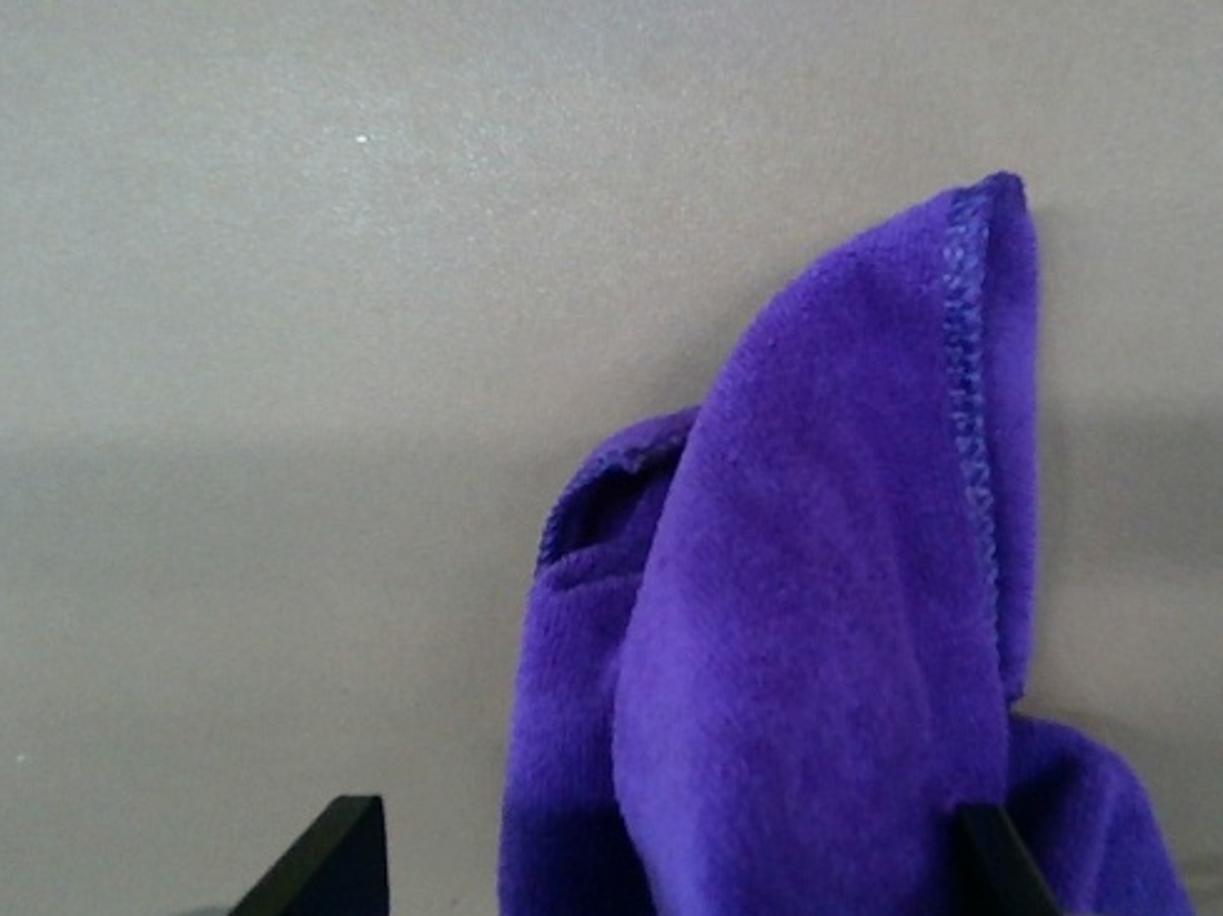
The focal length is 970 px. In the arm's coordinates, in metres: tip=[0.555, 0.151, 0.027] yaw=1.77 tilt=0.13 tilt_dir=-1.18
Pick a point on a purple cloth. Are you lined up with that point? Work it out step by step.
Purple cloth: at (777, 622)
Spot straight below the gripper: (678, 822)
Offset right in the picture ~ 0.020 m
Offset up in the picture ~ 0.045 m
Picture right, in the arm's axes = (cos(yaw), sin(yaw)) = (cos(1.77), sin(1.77)) = (-0.198, 0.980)
Picture up, in the arm's axes = (-sin(yaw), cos(yaw)) = (-0.980, -0.198)
Move = offset right * picture right + offset up * picture up = 0.020 * (-0.198, 0.980) + 0.045 * (-0.980, -0.198) = (-0.048, 0.011) m
Target = tip + move = (0.555, 0.151) + (-0.048, 0.011) = (0.507, 0.162) m
Length of the move = sqrt((-0.048)**2 + 0.011**2) = 0.049 m
Lined up (within 0.02 m)? 0.049 >= 0.02, so no
